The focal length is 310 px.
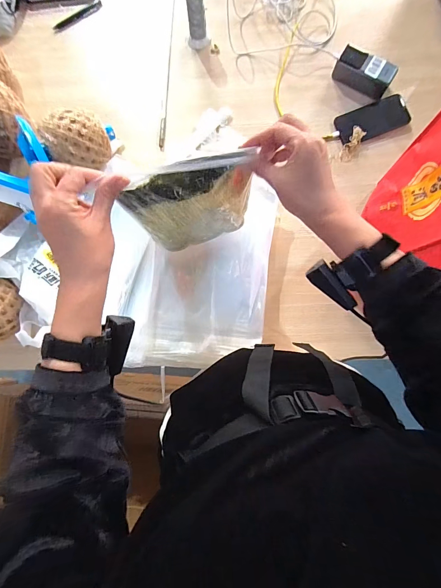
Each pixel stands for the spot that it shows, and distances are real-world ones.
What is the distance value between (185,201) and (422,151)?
439 millimetres

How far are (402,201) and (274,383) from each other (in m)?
0.450

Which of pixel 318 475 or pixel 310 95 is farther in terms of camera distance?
pixel 310 95

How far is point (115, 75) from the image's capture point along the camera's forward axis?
31.11 inches

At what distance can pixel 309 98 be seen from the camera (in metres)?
0.751

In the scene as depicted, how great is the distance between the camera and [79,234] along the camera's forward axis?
1.043ft

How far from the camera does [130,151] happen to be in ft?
2.469

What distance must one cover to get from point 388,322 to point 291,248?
0.389m

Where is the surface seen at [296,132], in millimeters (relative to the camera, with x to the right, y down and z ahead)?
(83, -176, 343)

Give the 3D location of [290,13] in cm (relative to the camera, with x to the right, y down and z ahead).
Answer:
(17.0, -68.3, 77.2)

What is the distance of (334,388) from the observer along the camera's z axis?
1.265 ft

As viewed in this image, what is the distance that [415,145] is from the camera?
1.858ft

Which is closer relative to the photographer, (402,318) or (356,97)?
(402,318)

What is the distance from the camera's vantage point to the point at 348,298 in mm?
394

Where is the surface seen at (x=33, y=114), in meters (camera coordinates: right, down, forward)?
(-0.454, -0.435, 0.768)

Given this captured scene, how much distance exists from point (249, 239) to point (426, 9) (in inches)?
29.79

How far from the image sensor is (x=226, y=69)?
2.532 feet

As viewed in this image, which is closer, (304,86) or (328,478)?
(328,478)

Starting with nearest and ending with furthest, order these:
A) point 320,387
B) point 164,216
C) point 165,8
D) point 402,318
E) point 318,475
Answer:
point 318,475, point 402,318, point 320,387, point 164,216, point 165,8

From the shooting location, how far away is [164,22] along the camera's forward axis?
784 millimetres

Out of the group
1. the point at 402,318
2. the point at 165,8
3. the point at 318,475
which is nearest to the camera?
the point at 318,475

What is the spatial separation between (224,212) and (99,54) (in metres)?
0.657

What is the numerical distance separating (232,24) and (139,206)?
0.675 meters
